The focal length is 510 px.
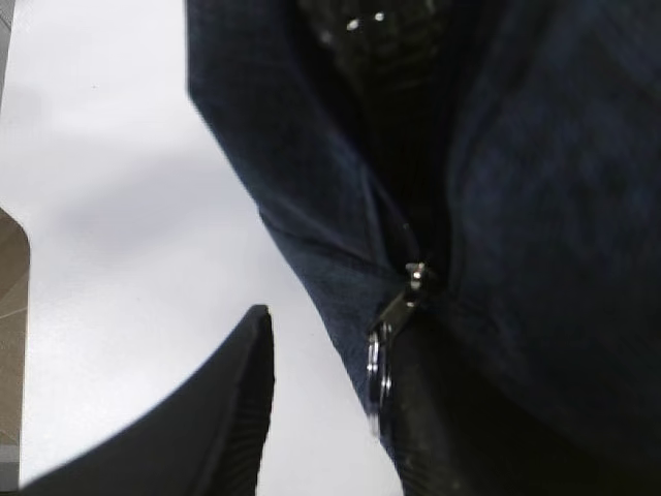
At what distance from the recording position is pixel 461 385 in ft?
0.269

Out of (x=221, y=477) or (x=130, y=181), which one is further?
(x=130, y=181)

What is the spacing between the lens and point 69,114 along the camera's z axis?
0.318 metres

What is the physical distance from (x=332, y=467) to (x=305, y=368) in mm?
36

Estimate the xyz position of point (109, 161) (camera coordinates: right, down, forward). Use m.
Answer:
(-0.124, -0.038, 0.285)

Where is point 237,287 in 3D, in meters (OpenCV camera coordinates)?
(-0.041, 0.025, 0.219)

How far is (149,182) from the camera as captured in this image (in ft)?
0.882

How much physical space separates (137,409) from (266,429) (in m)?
0.104

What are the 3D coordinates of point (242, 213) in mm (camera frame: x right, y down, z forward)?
(-44, -8, 245)

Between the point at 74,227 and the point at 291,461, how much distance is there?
16.3cm

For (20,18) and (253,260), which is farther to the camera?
(20,18)

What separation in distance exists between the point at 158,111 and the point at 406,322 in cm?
25.1

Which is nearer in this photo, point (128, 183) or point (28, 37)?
point (128, 183)

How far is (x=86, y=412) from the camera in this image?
0.195 metres

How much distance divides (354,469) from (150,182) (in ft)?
0.584

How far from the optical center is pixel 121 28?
1.236ft

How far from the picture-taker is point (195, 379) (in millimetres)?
84

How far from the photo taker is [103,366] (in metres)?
0.206

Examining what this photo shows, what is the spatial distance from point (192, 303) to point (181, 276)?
0.016 metres

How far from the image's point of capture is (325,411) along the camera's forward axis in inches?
7.14

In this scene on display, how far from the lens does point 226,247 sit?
23.4cm

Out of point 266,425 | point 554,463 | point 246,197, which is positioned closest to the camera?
point 554,463

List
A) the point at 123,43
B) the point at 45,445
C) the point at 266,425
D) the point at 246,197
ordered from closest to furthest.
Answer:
1. the point at 266,425
2. the point at 45,445
3. the point at 246,197
4. the point at 123,43
